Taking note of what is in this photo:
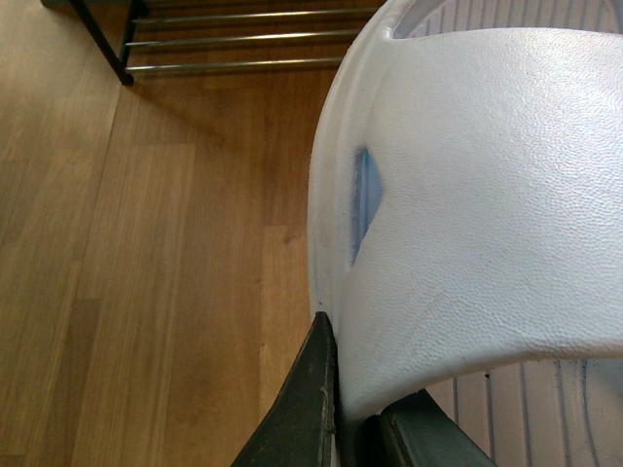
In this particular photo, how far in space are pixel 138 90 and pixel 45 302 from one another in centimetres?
35.0

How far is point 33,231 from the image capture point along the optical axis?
0.53m

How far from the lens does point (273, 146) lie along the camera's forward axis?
0.57m

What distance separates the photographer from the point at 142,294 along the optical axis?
493 mm

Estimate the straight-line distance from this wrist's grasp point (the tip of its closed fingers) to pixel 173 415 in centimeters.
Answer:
41.4

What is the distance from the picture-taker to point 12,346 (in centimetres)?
47.4

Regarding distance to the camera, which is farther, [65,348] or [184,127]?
[184,127]

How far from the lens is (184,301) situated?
488 mm

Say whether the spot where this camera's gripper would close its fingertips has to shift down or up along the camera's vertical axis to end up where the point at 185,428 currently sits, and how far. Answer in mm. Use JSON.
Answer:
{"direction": "down", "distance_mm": 188}

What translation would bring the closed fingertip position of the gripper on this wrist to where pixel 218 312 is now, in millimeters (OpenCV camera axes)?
(-123, 70, 379)

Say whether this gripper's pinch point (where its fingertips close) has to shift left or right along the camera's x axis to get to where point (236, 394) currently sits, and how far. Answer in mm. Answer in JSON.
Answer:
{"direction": "left", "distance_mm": 94}

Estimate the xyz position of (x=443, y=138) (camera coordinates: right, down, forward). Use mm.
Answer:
(23, -18, 69)

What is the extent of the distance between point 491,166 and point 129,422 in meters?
0.49

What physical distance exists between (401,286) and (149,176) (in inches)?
22.07

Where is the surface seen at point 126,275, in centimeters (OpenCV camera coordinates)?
(-24.2, 4.9, 50.3)

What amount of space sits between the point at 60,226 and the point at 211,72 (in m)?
0.33

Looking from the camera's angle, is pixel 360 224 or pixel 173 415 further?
pixel 173 415

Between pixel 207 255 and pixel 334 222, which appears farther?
pixel 207 255

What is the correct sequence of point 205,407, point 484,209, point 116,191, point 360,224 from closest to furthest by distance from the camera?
point 484,209, point 360,224, point 205,407, point 116,191

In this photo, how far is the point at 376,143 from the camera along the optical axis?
7.9 cm

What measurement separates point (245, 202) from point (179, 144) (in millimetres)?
146

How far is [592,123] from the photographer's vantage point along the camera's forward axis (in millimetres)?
62

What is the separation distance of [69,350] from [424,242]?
529mm

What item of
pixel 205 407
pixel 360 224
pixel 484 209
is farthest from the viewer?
pixel 205 407

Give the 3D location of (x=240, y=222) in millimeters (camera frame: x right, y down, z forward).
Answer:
(-95, -21, 523)

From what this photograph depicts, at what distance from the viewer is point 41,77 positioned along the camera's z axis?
0.64 metres

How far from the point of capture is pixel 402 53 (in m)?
0.09
